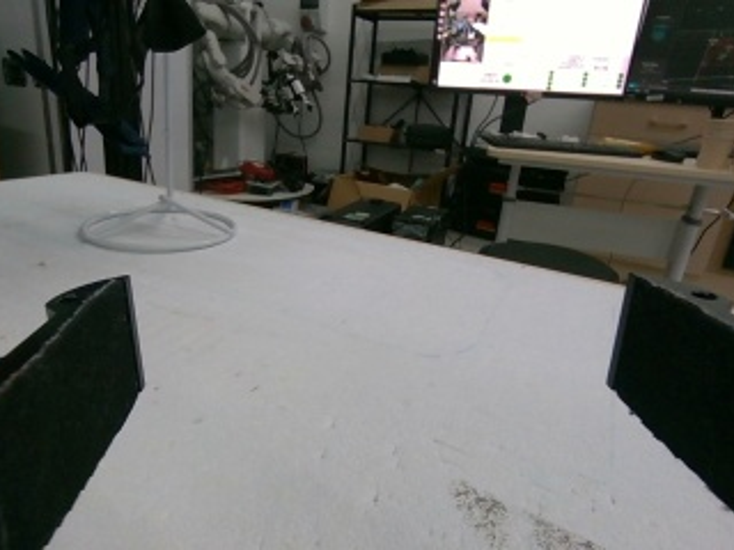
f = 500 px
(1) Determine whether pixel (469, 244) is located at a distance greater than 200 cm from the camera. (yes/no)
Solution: Yes.
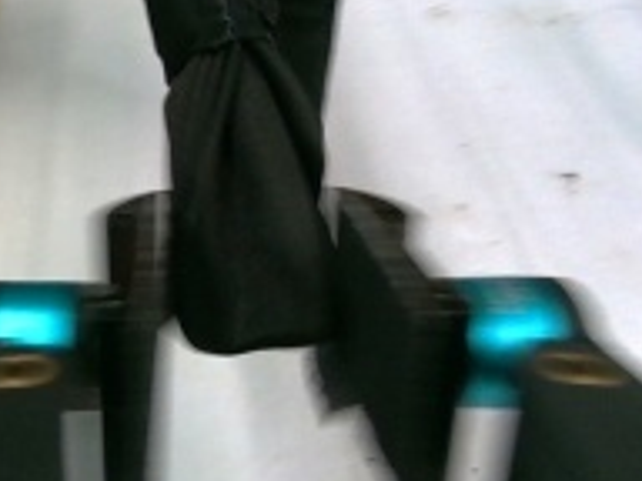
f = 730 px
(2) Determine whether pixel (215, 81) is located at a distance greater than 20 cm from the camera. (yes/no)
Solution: No.
